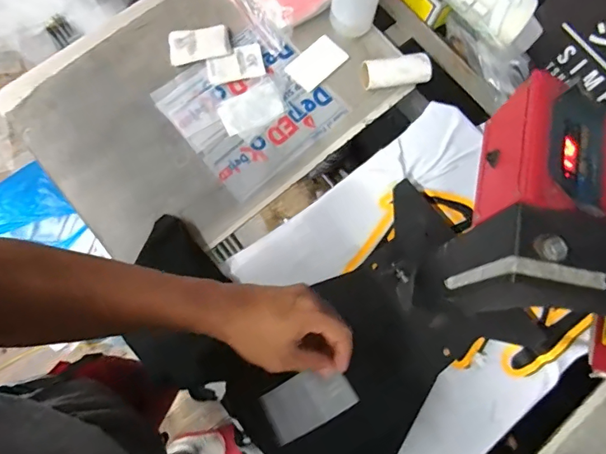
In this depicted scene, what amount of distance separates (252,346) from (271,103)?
433 mm

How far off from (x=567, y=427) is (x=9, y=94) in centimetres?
95.1

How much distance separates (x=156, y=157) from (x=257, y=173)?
0.159m

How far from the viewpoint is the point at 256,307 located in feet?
1.269

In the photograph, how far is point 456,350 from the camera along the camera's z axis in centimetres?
60.6

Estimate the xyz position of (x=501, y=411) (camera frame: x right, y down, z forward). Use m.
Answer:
(0.272, 0.252, 0.600)

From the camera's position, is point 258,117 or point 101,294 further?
point 258,117

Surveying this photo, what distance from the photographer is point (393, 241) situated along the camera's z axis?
0.627 metres

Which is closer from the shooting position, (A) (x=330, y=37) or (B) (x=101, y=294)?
(B) (x=101, y=294)

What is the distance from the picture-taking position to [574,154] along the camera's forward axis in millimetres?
373

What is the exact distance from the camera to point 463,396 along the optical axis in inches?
23.94

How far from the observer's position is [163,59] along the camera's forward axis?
2.302 ft

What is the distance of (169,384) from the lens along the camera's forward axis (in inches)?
23.19

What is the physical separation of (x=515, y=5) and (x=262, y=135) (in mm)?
433

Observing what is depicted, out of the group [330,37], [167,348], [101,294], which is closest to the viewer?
[101,294]

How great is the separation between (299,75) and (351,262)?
1.042ft

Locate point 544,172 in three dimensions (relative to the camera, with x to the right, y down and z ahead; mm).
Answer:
(197, -45, 358)

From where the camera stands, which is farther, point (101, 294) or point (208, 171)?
point (208, 171)

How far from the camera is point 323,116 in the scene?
698 mm

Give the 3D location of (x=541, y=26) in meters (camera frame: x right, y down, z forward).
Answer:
(0.350, -0.295, 0.642)

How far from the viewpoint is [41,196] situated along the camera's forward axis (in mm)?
1007

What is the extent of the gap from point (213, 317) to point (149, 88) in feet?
1.533

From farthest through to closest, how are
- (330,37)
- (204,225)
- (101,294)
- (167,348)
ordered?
(330,37)
(204,225)
(167,348)
(101,294)
